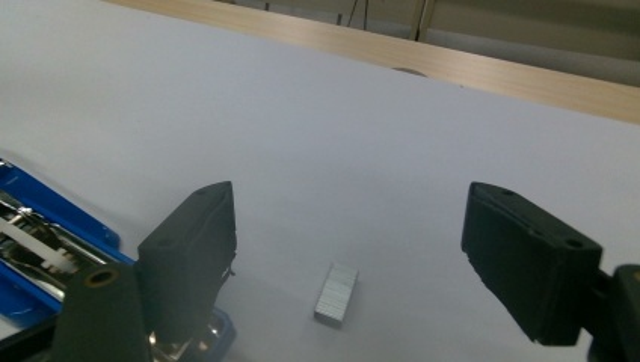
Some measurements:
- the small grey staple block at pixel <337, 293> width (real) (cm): 1.2
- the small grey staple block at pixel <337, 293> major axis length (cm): 2.6
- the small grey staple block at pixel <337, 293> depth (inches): 5.6
